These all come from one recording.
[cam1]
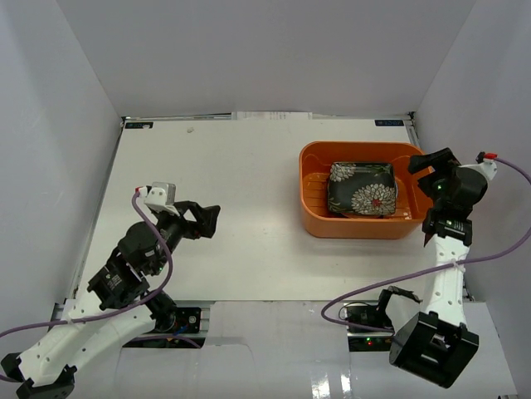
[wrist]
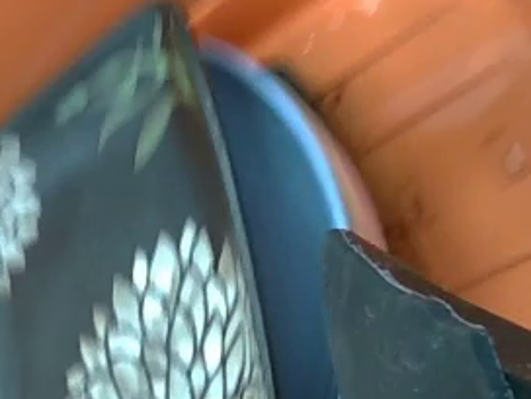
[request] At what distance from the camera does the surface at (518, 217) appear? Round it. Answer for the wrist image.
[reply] I'd say 28 centimetres.
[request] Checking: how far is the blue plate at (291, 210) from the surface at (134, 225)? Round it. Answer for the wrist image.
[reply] The distance is about 6 centimetres.
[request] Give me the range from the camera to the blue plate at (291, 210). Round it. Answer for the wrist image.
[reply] Depth: 25 centimetres.
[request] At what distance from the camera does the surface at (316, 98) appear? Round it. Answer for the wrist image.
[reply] It's roughly 33 centimetres from the lens.
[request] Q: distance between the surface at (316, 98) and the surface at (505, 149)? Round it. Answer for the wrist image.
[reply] Roughly 8 centimetres.
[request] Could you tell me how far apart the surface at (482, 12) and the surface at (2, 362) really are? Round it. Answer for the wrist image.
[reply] Close to 23 centimetres.
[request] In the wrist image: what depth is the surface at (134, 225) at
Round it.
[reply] Roughly 26 centimetres.
